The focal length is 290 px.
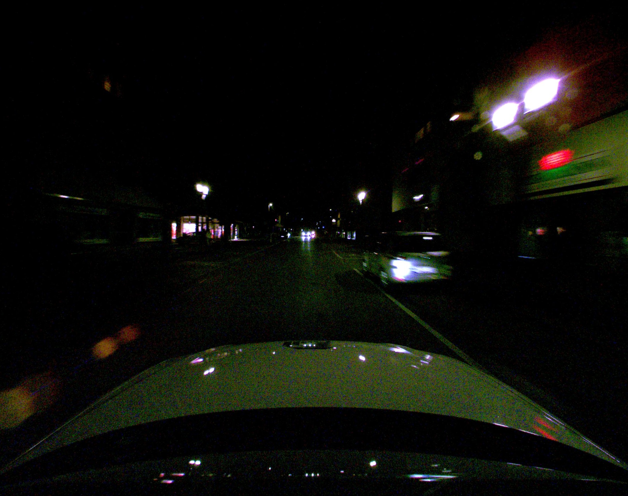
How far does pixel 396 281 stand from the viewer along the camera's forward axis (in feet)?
23.6

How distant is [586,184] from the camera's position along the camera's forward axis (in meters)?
7.94

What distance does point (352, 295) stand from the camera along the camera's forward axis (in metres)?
7.18

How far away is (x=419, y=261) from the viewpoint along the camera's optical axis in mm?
7164

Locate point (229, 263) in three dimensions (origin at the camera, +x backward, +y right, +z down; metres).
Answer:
(-14.27, -4.15, 0.74)

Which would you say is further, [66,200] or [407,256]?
[66,200]

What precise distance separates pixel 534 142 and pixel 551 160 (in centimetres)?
135

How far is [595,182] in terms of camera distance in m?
7.74

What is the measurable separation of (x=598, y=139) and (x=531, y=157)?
2.20 metres

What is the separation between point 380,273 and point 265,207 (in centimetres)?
6082

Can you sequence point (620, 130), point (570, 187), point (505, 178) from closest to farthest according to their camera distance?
point (620, 130) < point (570, 187) < point (505, 178)

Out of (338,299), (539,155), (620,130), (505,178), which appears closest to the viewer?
(338,299)

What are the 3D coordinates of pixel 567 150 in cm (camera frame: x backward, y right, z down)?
(-827, 699, -265)

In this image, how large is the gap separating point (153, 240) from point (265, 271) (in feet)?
51.8

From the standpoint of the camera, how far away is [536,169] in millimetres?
9355

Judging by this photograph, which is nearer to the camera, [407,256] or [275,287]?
[407,256]

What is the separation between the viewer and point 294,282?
8971mm

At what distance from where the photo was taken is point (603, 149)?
7403mm

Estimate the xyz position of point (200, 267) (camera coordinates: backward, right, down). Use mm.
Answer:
(-12174, -4757, 809)

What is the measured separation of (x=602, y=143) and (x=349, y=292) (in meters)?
7.31

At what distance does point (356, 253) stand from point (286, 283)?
12332 mm

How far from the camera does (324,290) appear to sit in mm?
7657
